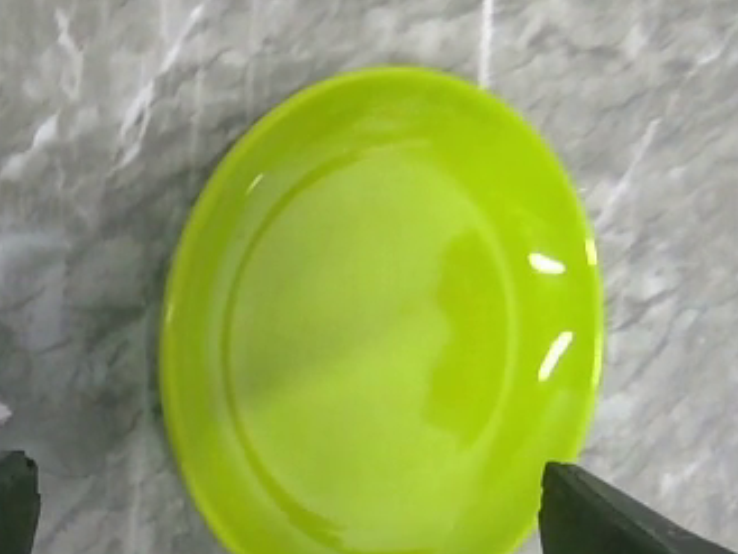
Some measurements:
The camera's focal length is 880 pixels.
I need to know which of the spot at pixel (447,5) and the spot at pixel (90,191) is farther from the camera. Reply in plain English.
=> The spot at pixel (447,5), I'd say.
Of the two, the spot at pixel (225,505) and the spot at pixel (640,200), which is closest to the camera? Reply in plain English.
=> The spot at pixel (225,505) is closer.
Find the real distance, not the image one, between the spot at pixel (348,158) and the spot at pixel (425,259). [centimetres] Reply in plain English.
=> ~3.9 centimeters
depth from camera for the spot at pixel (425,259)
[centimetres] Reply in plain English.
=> Approximately 26.1 centimeters.
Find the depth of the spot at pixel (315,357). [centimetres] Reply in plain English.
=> That's 24.0 centimeters.
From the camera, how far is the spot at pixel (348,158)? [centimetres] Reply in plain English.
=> Close to 24.3 centimeters.
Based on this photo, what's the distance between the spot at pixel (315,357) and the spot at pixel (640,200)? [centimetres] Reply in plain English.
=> I'd say 14.9 centimeters.
